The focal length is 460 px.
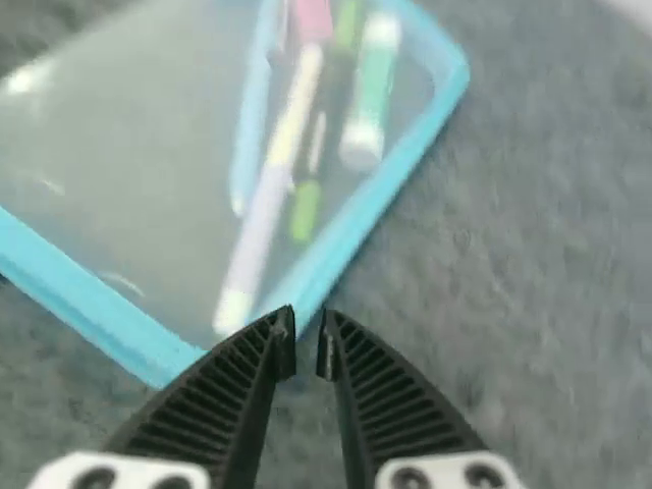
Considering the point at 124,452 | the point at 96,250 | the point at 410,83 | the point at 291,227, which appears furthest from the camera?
the point at 410,83

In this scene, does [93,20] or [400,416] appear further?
[93,20]

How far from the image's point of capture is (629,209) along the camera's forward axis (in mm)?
271

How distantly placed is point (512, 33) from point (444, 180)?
0.446 ft

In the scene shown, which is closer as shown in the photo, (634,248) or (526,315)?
(526,315)

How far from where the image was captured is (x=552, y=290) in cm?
22.9

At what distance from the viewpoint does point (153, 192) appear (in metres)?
0.178

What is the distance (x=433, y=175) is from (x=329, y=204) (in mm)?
64

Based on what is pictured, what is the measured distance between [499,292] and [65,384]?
0.590 ft

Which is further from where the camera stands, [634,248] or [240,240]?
[634,248]

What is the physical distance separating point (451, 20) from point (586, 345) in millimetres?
203

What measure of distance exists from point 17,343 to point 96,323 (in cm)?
2.6

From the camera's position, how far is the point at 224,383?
10.0 cm

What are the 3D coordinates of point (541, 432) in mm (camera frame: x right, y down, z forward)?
(89, 81, 198)

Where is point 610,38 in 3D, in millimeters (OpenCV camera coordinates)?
(197, -148, 328)

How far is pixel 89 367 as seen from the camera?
15.0 cm

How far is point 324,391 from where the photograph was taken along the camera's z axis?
0.567ft

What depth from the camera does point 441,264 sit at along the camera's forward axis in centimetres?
21.3

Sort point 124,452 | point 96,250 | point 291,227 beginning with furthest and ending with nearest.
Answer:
point 291,227 → point 96,250 → point 124,452

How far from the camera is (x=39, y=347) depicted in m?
0.147

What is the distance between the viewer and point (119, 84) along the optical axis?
0.617 feet

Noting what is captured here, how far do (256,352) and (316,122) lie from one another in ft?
0.437

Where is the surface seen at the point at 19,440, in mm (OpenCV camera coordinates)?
(-95, 59, 137)
